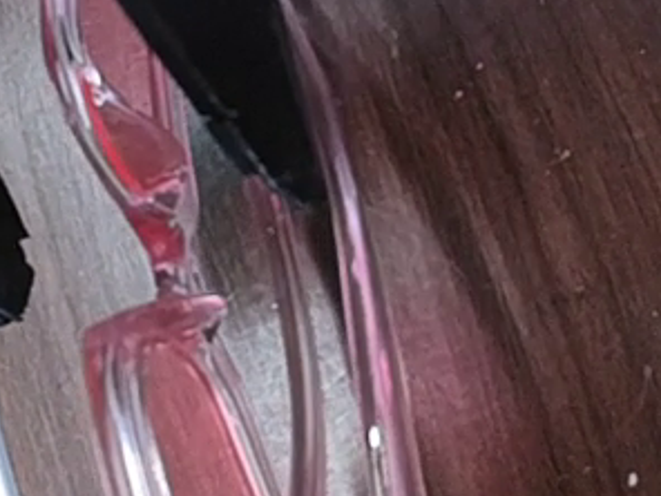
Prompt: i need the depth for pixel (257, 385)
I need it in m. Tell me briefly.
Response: Pixel (257, 385) sits about 0.136 m away.

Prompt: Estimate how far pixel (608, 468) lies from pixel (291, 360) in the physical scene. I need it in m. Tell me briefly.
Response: roughly 0.058 m

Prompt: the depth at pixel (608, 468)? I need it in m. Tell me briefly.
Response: Close to 0.117 m.

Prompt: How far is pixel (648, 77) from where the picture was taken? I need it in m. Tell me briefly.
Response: The depth is 0.121 m.

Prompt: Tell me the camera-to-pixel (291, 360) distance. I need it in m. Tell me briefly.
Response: Estimated at 0.135 m.

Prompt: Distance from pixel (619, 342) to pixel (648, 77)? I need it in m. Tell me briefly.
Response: Roughly 0.045 m.

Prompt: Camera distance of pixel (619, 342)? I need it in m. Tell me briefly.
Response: Somewhere near 0.118 m.

